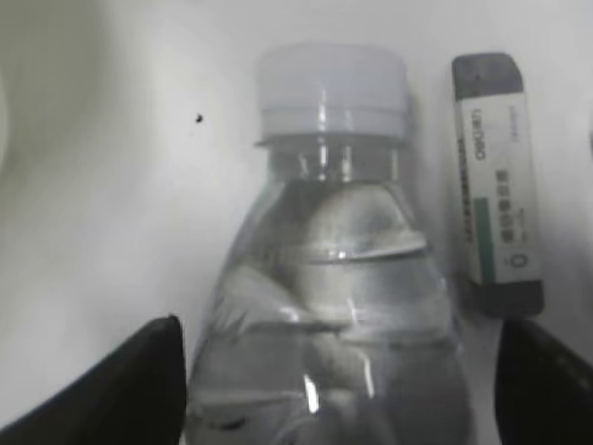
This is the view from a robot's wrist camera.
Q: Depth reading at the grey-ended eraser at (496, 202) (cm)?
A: 14.5 cm
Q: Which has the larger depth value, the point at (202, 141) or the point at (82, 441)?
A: the point at (202, 141)
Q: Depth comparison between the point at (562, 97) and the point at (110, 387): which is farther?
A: the point at (562, 97)
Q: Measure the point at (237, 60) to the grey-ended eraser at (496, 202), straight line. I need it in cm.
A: 7.6 cm
